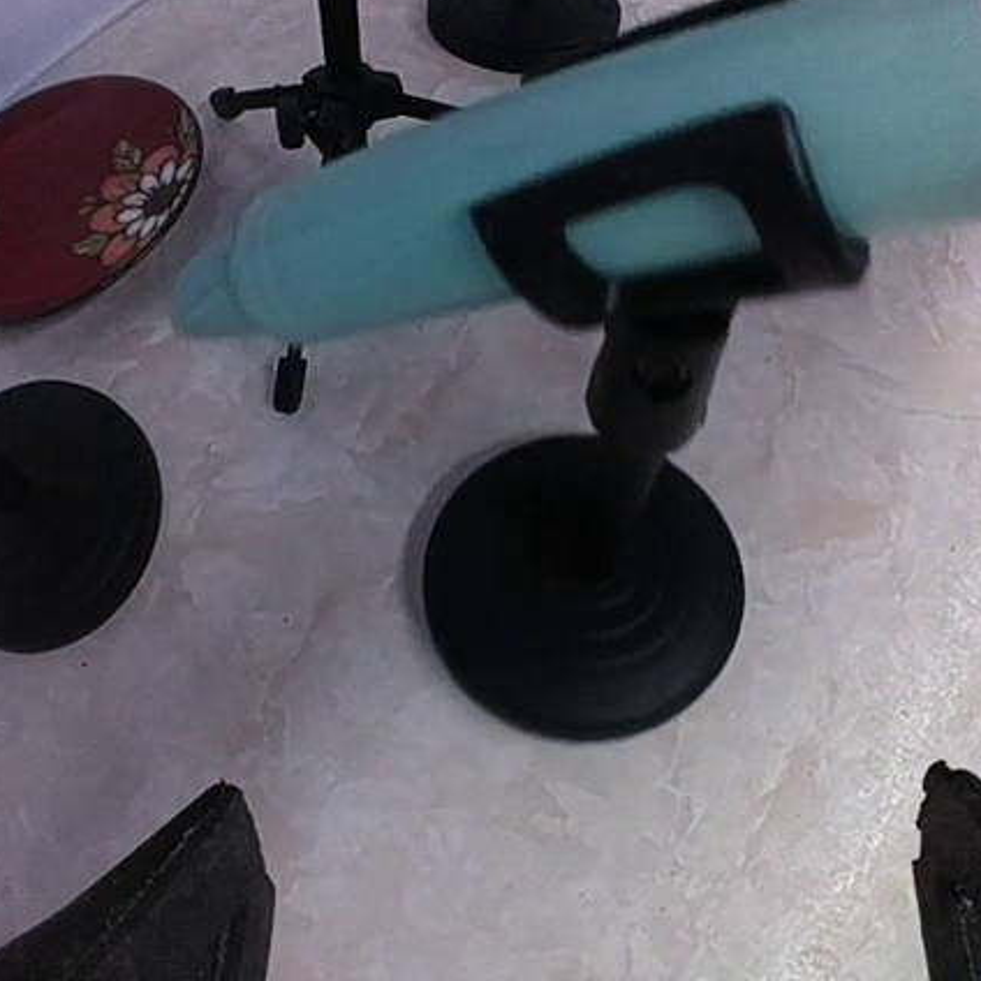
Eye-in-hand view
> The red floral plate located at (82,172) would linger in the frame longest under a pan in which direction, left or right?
Left.
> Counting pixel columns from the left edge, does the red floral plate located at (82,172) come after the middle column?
No.
